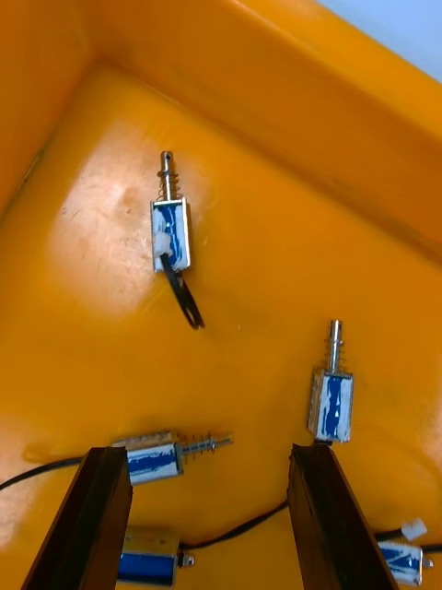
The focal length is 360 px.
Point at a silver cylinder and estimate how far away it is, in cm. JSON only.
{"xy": [335, 326], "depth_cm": 16.7}
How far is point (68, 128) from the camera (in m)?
0.164
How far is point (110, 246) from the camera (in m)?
0.165
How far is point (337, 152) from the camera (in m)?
0.143
